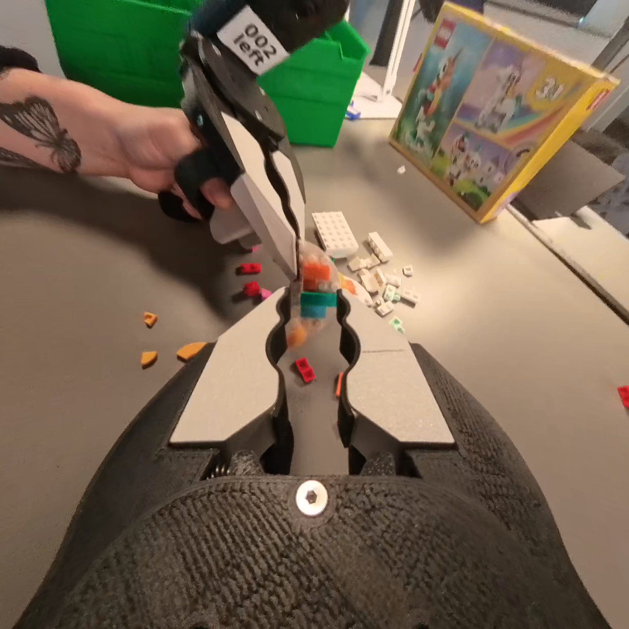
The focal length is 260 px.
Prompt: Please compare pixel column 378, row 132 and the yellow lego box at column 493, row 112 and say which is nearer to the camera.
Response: the yellow lego box at column 493, row 112

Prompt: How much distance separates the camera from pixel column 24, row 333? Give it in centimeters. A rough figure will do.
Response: 16 centimeters

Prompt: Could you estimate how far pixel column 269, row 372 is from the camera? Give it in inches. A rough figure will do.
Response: 3 inches

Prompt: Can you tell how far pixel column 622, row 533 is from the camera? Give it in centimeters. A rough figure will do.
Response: 17 centimeters

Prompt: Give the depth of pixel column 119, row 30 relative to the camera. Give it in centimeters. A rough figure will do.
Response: 23 centimeters

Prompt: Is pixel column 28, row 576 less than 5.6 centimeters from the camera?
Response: no

